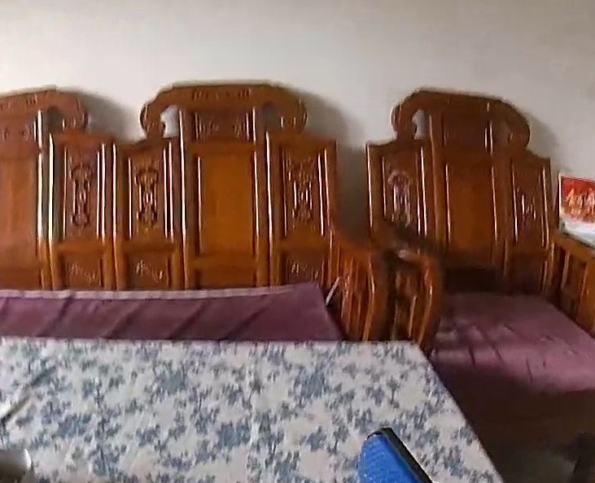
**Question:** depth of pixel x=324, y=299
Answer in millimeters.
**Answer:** Approx. 1461 mm

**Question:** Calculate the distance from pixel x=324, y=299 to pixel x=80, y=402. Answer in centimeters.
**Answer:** Approx. 88 cm

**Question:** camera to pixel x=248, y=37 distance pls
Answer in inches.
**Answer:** Approx. 60 in

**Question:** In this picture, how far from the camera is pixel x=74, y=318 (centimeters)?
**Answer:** Approx. 124 cm

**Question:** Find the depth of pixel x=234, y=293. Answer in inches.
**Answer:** Approx. 59 in

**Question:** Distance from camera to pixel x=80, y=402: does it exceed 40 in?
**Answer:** No

